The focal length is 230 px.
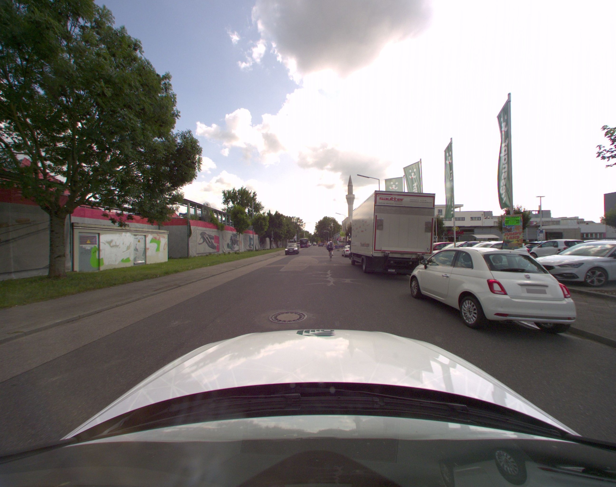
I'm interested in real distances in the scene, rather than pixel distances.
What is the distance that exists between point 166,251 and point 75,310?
16.0 meters

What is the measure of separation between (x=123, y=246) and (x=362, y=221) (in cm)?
1607

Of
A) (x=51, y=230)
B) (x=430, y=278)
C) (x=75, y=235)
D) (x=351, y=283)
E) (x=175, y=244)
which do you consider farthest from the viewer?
(x=175, y=244)

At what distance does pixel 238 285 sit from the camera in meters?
8.61

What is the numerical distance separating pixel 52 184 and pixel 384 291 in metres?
10.4

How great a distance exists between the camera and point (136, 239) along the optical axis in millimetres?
17000

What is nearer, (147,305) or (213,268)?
(147,305)

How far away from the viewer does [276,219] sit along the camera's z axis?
53.7 meters

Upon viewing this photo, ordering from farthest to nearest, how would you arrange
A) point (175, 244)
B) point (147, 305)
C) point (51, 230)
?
1. point (175, 244)
2. point (51, 230)
3. point (147, 305)

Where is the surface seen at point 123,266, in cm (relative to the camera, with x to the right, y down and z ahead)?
(-1288, 163, 1573)

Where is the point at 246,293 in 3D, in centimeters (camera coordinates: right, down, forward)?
(-201, 155, 705)

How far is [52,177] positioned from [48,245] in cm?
627

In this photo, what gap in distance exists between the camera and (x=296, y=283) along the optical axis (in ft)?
28.4

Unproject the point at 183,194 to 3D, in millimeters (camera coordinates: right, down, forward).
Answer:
(-7482, -2726, 13384)

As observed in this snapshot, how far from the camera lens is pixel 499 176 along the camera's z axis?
9445 mm

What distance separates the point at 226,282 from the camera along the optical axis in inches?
371

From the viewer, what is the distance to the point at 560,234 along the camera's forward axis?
2190 inches

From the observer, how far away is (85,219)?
53.7ft

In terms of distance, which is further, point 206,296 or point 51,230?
point 51,230

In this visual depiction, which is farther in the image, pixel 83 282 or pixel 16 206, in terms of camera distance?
pixel 16 206

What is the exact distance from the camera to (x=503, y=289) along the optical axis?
393cm

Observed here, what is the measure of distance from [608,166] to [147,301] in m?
16.0

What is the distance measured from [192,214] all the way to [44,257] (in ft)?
47.4
